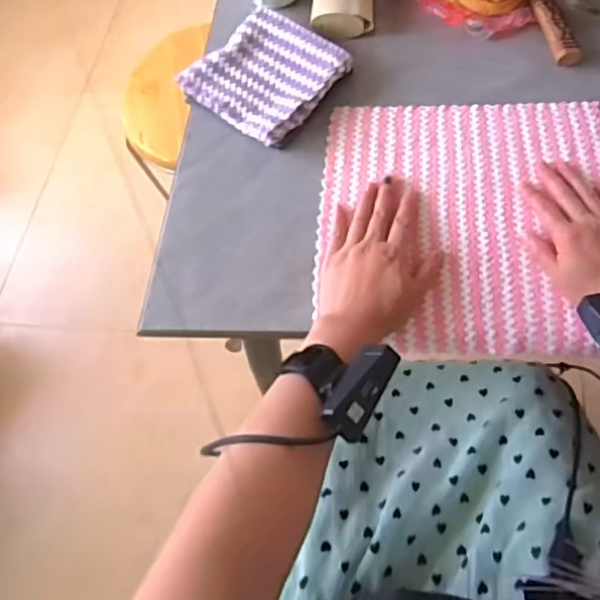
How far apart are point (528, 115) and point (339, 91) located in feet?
0.73

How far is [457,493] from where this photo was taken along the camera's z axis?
0.62 metres

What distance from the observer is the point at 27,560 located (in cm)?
116.2

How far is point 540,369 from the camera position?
2.216ft

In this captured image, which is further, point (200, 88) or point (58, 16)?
point (58, 16)

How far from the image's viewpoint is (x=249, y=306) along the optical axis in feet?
1.96

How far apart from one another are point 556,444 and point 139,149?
687 mm

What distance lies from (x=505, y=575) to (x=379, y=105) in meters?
0.48

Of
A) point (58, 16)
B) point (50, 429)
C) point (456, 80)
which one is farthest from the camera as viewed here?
point (58, 16)

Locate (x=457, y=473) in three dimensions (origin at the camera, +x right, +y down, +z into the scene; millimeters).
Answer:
(163, 170, 627)

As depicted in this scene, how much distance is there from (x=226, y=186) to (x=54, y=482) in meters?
0.77

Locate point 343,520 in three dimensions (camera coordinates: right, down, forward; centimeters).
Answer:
(4.7, 20.0, 61.0)

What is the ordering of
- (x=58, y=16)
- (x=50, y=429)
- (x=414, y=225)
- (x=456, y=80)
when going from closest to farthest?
(x=414, y=225) → (x=456, y=80) → (x=50, y=429) → (x=58, y=16)

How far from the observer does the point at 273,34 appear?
671 mm

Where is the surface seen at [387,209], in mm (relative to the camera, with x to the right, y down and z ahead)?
(89, -92, 589)

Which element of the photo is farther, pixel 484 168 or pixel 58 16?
pixel 58 16

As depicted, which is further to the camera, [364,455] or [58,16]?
[58,16]

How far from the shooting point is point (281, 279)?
0.60 metres

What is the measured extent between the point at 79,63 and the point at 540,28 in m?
1.24

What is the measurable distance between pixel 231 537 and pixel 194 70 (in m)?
0.48

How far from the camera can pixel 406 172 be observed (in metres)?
0.61

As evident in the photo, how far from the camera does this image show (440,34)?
0.65 m

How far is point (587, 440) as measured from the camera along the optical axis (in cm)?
61.2
